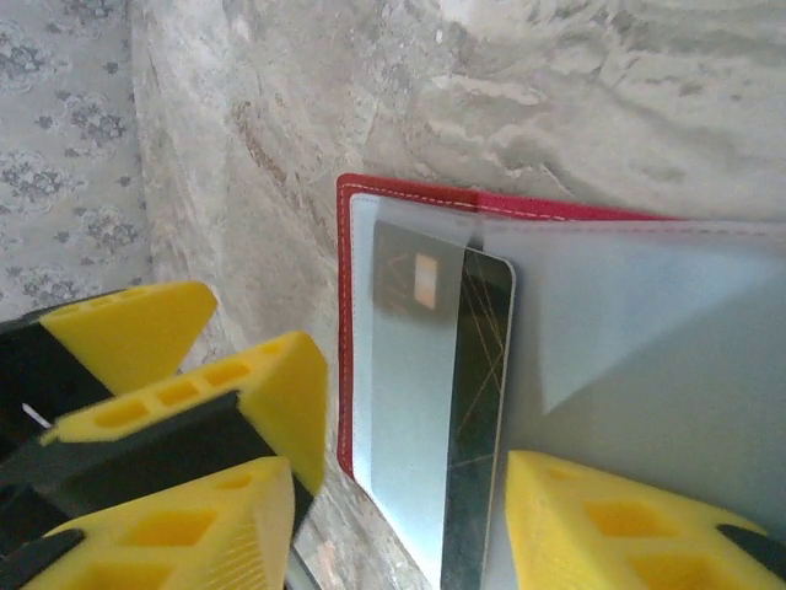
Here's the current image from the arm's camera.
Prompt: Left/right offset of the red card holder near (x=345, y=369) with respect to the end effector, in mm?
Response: 18 mm left

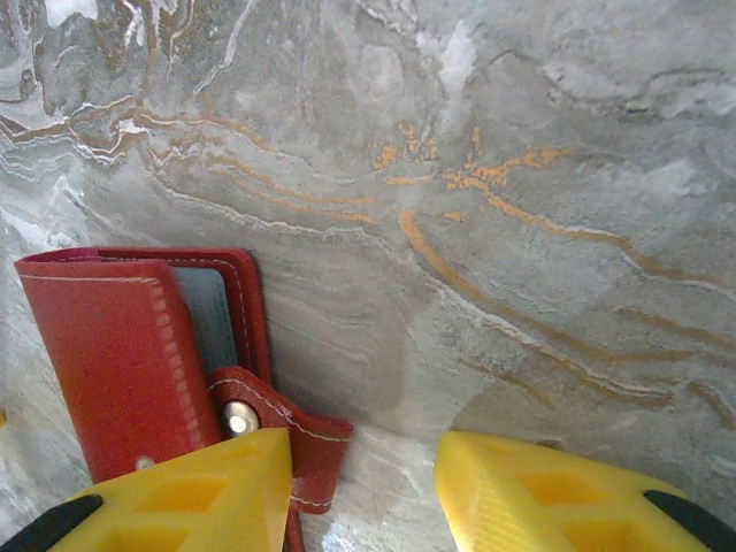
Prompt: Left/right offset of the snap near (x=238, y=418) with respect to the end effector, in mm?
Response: 30 mm left

